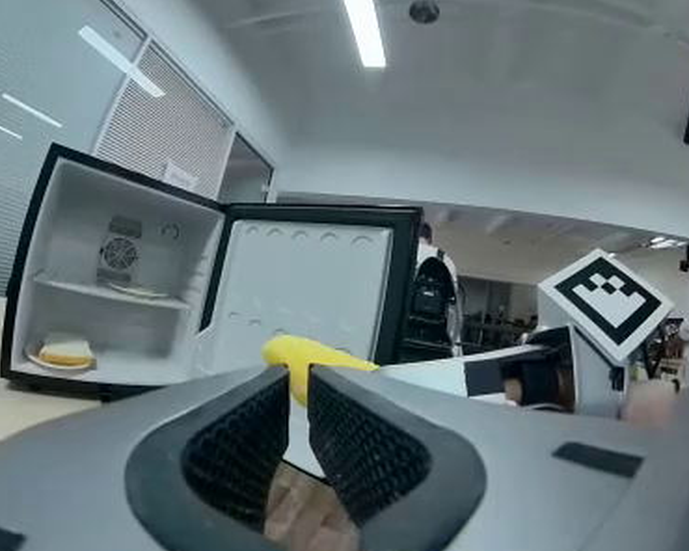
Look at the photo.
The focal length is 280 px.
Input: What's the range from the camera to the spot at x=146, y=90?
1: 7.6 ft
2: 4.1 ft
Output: 2: 4.1 ft
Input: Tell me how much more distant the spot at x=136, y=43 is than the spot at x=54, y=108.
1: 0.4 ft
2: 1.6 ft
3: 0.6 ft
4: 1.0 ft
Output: 4: 1.0 ft
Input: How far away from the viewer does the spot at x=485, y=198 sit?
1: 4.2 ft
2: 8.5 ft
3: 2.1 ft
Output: 2: 8.5 ft
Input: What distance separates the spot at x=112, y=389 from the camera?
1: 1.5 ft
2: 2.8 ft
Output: 1: 1.5 ft
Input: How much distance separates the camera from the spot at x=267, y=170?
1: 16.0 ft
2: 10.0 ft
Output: 2: 10.0 ft
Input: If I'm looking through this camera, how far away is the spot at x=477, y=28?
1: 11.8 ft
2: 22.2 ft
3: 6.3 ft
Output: 3: 6.3 ft
